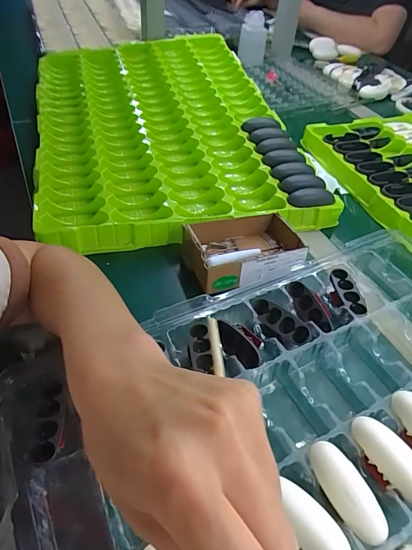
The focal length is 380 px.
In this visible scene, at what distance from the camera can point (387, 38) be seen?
1.104 m

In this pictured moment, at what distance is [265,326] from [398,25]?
1.181 metres

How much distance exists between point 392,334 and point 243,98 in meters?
0.512

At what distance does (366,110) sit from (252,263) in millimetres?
630

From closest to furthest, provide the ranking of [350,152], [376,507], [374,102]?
[376,507], [350,152], [374,102]

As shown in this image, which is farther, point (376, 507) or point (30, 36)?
point (30, 36)

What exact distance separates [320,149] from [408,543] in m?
0.538

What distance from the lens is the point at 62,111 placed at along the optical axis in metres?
0.654

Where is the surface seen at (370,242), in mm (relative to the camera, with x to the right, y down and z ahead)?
(193, -38, 447)

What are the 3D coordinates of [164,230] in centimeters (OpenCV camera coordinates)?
(-4.8, -5.2, 43.7)

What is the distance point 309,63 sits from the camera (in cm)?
100.2

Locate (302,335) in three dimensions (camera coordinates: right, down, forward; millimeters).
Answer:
(90, 56, 351)

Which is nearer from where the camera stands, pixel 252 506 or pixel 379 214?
pixel 252 506

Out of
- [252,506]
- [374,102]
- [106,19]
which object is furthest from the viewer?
[106,19]

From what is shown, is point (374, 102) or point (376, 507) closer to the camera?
point (376, 507)

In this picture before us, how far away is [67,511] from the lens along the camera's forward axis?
26.6 centimetres

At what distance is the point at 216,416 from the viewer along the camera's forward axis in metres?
0.129

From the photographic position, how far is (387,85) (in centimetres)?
86.5

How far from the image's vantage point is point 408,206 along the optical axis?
0.522m

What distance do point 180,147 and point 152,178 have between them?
0.110 meters

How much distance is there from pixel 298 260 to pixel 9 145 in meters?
1.596

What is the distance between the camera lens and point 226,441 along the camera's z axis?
0.413 feet

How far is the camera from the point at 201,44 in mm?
810
